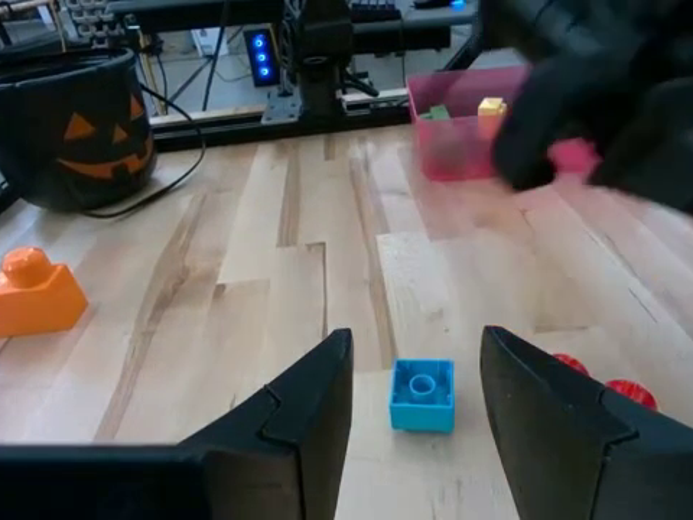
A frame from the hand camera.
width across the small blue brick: 32 millimetres
